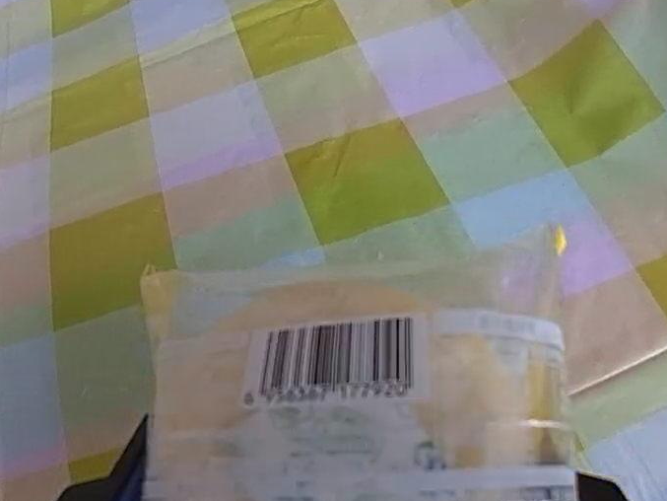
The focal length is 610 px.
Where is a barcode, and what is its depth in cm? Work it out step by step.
Position in the image: (374, 355)
Edge pixels: (250, 363), (426, 355)
Size in the image = √((426 - 250)² + (363 - 355)²) = 176 px
True size ≈ 2.9 cm
Distance = focal length · true size / size in the image = 610 · 2.9 / 176 = 10.1 cm
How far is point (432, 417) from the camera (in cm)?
8.6
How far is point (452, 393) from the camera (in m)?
0.087
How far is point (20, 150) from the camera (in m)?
0.288
